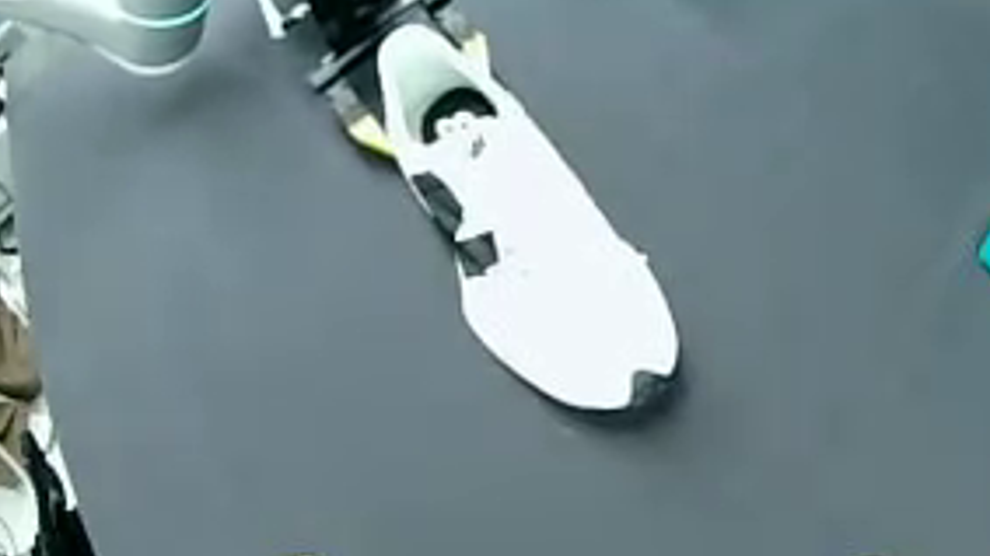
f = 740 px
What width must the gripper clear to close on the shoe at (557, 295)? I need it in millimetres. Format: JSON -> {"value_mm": 96}
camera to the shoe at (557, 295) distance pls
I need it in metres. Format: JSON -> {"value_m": 0.439}
